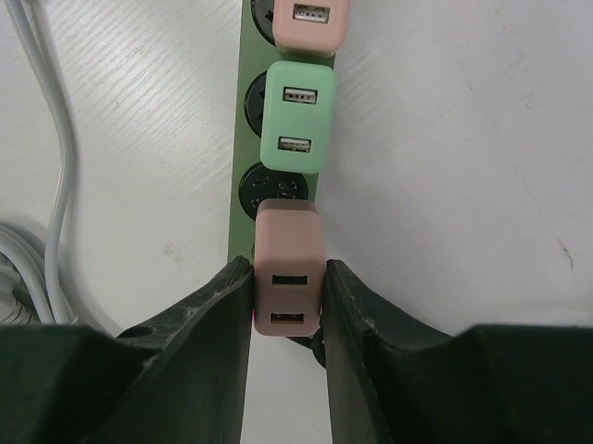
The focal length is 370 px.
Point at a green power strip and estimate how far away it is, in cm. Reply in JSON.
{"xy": [243, 139], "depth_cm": 18.3}
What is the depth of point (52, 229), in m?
0.223
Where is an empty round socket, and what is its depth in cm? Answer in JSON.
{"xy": [274, 189], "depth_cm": 18.9}
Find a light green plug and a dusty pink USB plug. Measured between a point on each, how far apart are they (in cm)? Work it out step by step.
Light green plug: at (299, 116), depth ~ 13.2 cm
Dusty pink USB plug: at (289, 242), depth ~ 12.9 cm
Offset across the image ~ 4.6 cm
Depth offset = 13.2 - 12.9 = 0.3 cm
Distance = sqrt(offset across the image**2 + depth offset**2) = sqrt(4.6**2 + 0.3**2) = 4.6 cm
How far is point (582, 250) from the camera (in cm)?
23.4
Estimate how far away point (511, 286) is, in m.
0.245
